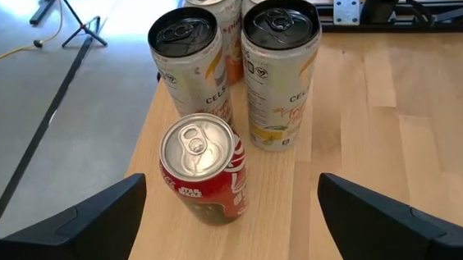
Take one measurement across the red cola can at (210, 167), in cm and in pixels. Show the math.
Real size: about 6.0 cm
Opposite edges: (161, 169), (245, 167)
Size in pixels = sqrt((245 - 161)^2 + (169 - 167)^2) = 84 px
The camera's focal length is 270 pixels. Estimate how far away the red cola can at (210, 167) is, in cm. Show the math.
Depth = focal length * real size / size in pixels = 270 * 6.0 / 84 = 19.3 cm
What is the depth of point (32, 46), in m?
2.184
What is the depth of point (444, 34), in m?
0.520
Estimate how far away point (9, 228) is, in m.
1.410
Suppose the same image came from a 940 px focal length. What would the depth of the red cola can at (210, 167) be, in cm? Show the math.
Depth = focal length * real size / size in pixels = 940 * 6.0 / 84 = 67.1 cm
